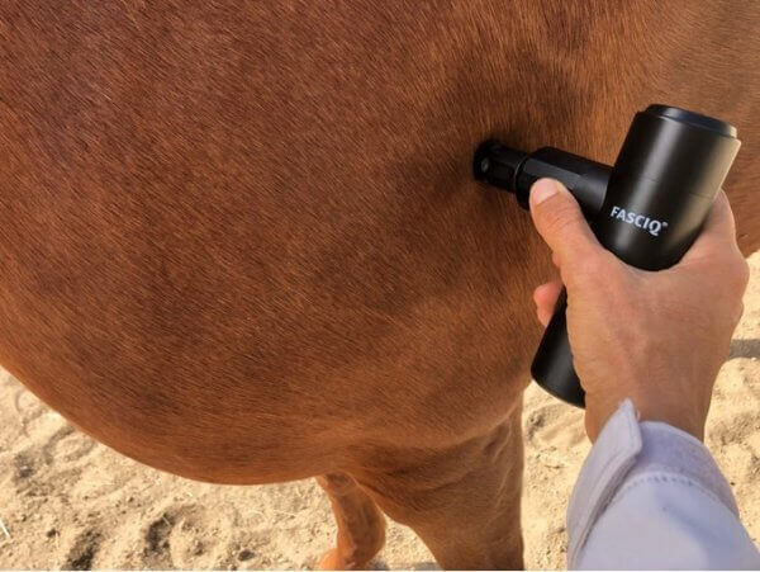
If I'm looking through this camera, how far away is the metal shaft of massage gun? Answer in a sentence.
Along the camera's viewing axis, the metal shaft of massage gun is 60.6 cm out.

